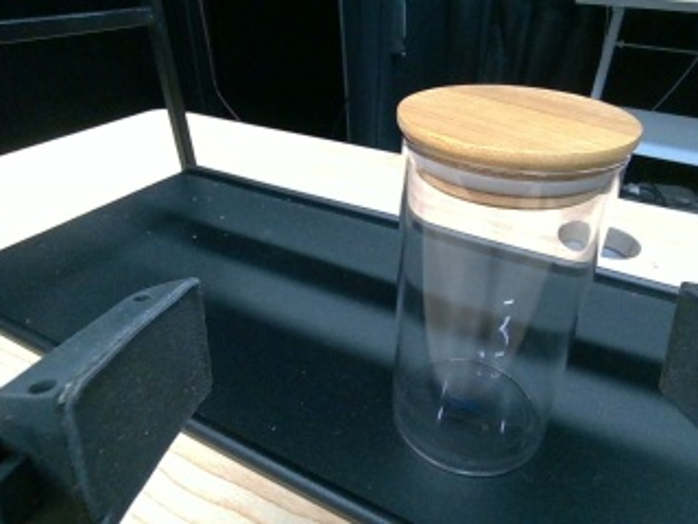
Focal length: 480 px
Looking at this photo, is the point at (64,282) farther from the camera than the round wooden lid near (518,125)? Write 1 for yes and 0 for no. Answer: 1
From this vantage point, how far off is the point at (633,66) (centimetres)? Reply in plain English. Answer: Along the camera's viewing axis, the point at (633,66) is 160.8 cm out.
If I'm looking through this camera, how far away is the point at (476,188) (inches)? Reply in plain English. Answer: Measured from the camera, the point at (476,188) is 4.7 in away.
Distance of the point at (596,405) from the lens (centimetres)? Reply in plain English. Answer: The point at (596,405) lies at roughly 20.0 cm from the camera.
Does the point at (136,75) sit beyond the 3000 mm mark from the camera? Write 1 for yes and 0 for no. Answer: 0
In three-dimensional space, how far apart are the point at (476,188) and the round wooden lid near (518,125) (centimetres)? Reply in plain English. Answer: The distance from the point at (476,188) to the round wooden lid near (518,125) is 2.3 cm.
